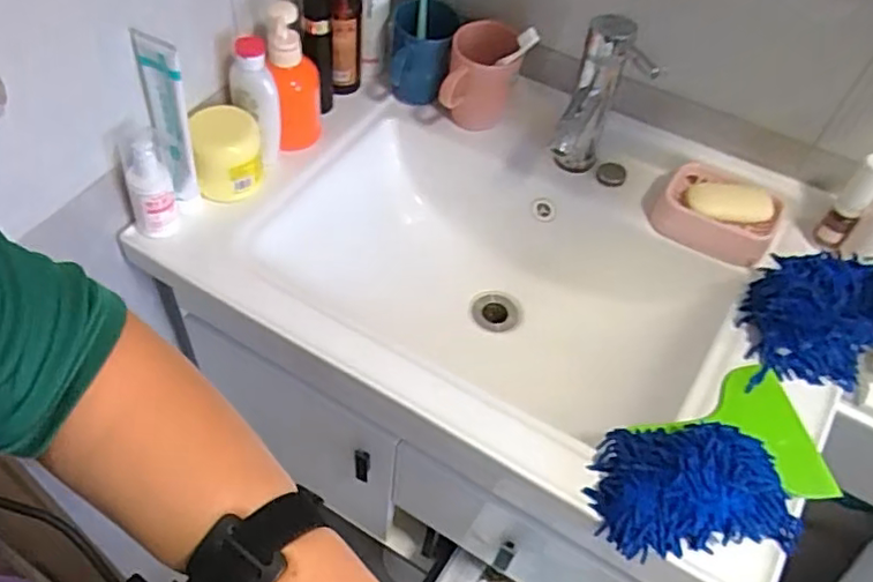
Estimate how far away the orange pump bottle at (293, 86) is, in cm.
79.0
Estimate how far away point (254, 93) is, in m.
0.753
